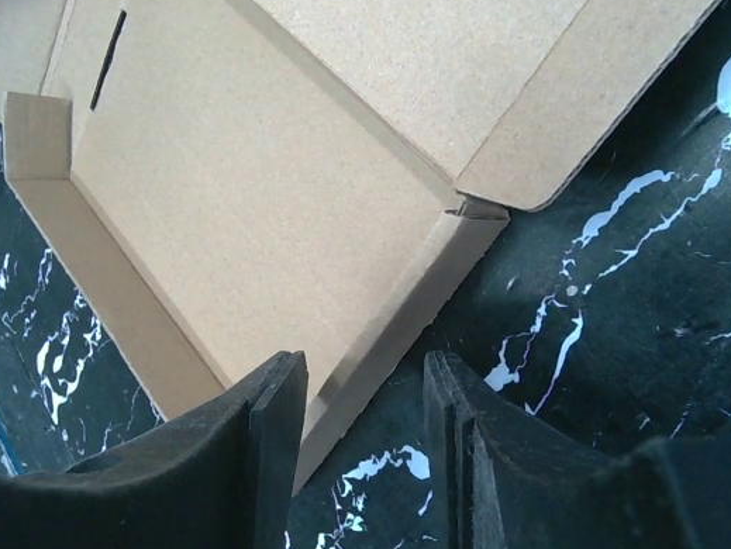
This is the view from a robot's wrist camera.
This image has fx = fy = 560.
The depth of pixel (x=138, y=96) is 24.9 cm.
In the real scene, pixel (x=138, y=96) and pixel (x=306, y=278) are separated by 12.3 cm, point to point.
Going straight from pixel (x=628, y=162) to pixel (x=476, y=175) covers 4.7 cm.
Relative to pixel (x=178, y=54), pixel (x=40, y=272) is further back by 9.4 cm.
